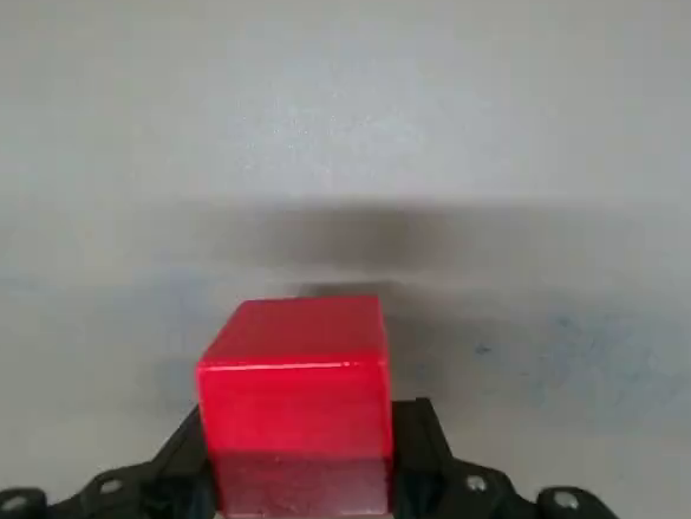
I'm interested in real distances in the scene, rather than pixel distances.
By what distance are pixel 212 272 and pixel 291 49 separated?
11.1cm

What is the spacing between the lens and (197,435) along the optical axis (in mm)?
120

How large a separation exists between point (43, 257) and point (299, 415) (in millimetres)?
188

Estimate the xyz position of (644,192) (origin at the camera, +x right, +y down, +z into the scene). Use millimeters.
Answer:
(137, -31, 209)

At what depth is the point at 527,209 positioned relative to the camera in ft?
0.70

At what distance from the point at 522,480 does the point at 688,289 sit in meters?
0.12

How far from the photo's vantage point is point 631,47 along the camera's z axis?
0.20 m

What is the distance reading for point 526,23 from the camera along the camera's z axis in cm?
20.2

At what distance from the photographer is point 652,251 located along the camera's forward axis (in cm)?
21.2

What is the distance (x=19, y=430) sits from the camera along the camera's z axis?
0.796ft

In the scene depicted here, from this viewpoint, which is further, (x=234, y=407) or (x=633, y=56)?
(x=633, y=56)

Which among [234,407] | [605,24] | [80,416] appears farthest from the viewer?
[80,416]

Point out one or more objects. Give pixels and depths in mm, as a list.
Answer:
- red cube (295, 387): 109 mm

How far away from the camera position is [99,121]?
0.22 meters

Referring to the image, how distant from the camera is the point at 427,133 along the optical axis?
8.27 inches

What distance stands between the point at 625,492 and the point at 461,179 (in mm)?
182

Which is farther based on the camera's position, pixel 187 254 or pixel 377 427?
pixel 187 254

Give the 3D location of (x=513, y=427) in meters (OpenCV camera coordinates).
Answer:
(0.085, 0.085, 0.228)
